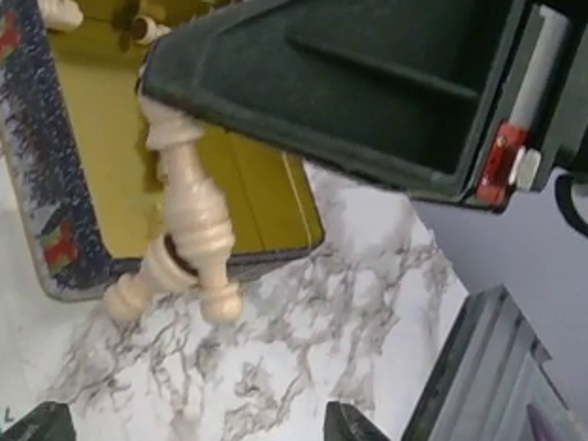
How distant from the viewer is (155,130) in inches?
8.14

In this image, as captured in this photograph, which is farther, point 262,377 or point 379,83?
point 262,377

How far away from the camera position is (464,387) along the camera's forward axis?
0.666 m

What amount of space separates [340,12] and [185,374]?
286 millimetres

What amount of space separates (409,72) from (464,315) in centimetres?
56.6

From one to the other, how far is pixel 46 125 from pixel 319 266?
0.811 feet

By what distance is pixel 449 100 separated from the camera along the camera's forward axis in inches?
8.25

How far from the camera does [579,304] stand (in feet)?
2.436

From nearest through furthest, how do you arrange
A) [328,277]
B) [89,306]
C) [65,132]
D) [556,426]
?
1. [65,132]
2. [89,306]
3. [328,277]
4. [556,426]

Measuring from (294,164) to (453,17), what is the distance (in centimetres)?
30.3

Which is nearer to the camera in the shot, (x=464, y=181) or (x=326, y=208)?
(x=464, y=181)

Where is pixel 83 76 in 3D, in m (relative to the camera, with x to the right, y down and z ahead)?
(-0.122, -0.082, 0.477)

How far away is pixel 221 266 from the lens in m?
0.213

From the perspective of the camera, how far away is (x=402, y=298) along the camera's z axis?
2.131ft

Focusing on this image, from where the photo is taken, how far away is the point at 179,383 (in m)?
0.443

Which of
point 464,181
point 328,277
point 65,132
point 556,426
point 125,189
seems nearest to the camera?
point 464,181

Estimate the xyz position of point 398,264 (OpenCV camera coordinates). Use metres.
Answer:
(0.082, 0.037, 0.661)

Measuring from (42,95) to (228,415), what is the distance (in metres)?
0.203

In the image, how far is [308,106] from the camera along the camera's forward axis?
20.7cm

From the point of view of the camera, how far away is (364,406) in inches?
22.13

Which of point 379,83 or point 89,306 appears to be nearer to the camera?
point 379,83

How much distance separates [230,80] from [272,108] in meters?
0.012

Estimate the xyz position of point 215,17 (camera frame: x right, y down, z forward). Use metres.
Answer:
(-0.019, -0.047, 0.199)
